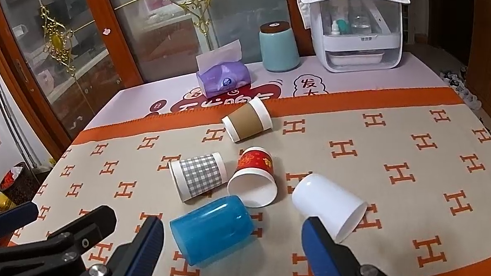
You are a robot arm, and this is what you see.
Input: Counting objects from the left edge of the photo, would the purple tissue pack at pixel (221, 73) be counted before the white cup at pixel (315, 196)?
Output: Yes.
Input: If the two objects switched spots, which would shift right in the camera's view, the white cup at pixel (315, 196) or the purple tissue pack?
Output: The purple tissue pack.
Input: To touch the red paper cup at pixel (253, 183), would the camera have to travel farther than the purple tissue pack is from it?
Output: No.
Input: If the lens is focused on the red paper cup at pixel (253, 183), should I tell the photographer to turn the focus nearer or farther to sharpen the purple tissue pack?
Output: Farther.
